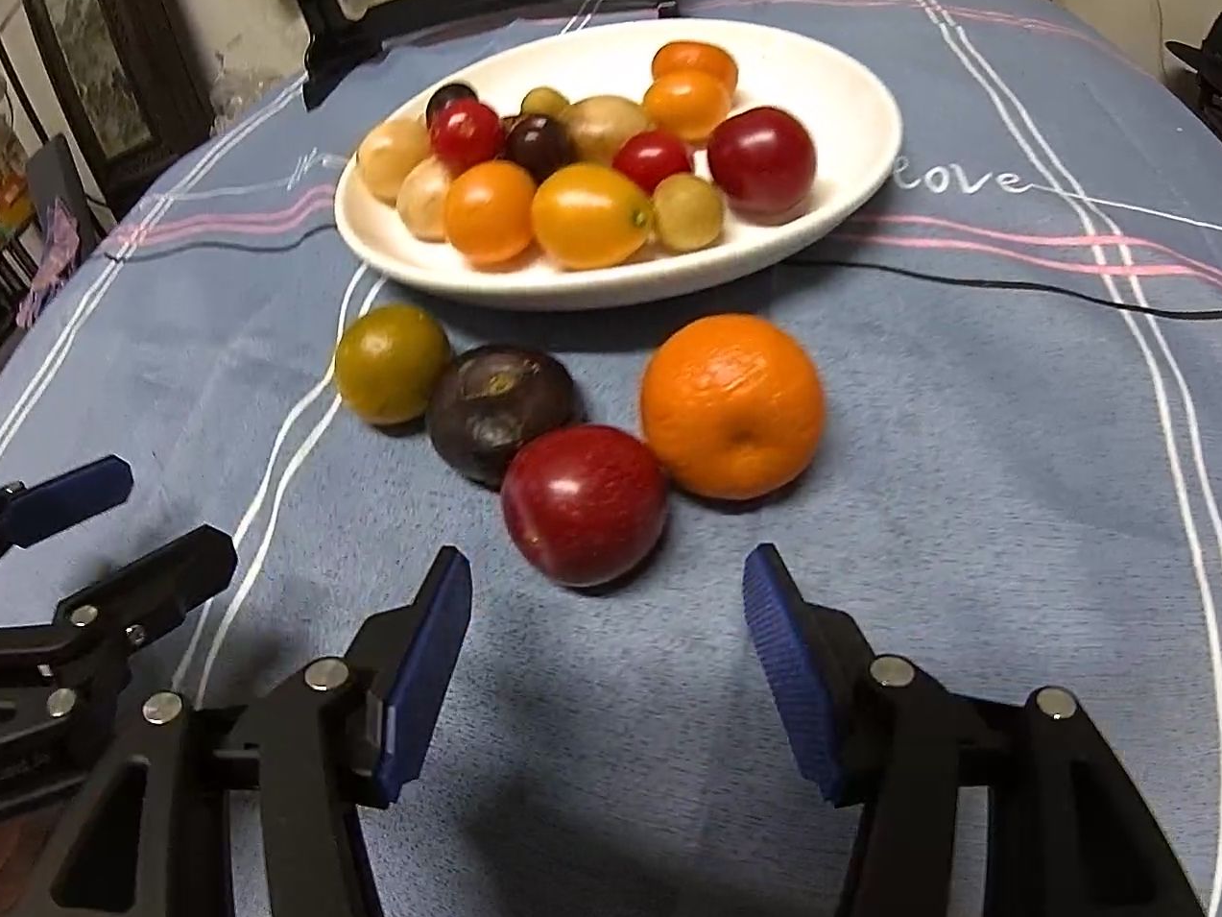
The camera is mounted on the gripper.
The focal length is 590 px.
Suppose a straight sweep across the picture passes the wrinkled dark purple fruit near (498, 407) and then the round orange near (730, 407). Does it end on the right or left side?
right
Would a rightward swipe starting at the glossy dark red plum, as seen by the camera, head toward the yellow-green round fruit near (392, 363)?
no
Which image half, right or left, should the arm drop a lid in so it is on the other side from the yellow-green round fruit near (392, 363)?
right
